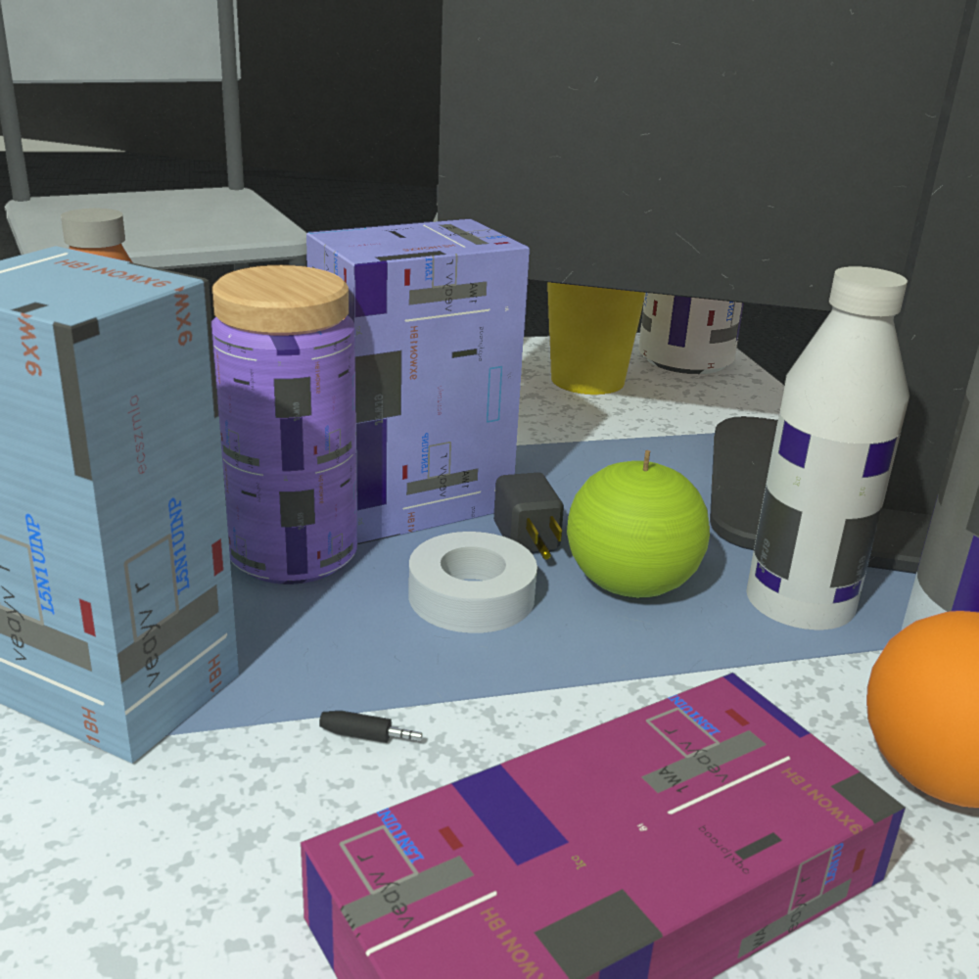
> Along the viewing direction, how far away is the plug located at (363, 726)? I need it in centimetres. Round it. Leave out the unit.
42
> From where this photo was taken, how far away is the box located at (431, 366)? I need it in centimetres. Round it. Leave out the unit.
54
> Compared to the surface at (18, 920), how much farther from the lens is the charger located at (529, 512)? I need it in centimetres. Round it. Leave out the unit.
20
